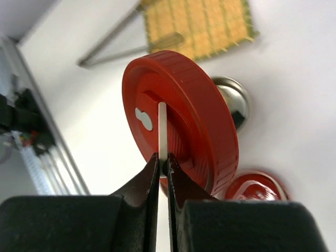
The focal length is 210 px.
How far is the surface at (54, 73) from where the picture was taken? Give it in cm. 55.2
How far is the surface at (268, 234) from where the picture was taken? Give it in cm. 3.1
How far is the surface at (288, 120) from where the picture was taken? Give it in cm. 35.2
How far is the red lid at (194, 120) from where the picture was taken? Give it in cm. 12.1
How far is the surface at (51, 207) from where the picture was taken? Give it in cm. 3.3
